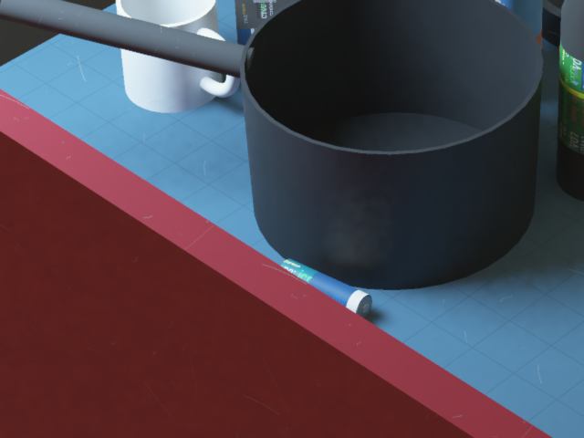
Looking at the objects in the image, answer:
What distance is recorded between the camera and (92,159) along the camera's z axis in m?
1.064

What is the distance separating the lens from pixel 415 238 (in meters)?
1.601

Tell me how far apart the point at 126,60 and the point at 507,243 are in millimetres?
324

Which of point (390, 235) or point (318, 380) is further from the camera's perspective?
point (390, 235)

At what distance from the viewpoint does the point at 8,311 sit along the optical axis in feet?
3.814

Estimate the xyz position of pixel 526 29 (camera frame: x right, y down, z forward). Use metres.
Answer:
(0.157, -0.127, 1.655)

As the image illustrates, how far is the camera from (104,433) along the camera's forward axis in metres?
1.149

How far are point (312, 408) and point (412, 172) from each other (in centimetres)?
58.1

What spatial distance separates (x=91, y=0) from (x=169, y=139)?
0.519 metres

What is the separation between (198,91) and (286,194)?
7.81 inches

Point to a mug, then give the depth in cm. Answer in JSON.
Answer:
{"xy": [170, 78], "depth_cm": 177.4}

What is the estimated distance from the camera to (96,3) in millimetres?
2264

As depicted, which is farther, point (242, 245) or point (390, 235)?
point (390, 235)

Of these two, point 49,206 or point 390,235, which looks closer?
point 49,206

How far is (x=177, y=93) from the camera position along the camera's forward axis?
1.783 metres

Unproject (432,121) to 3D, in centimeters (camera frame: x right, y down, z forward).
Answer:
(10.0, -6.9, 176.5)

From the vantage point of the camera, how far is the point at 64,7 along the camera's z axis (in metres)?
1.658

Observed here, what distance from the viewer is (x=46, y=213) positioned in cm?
108.7
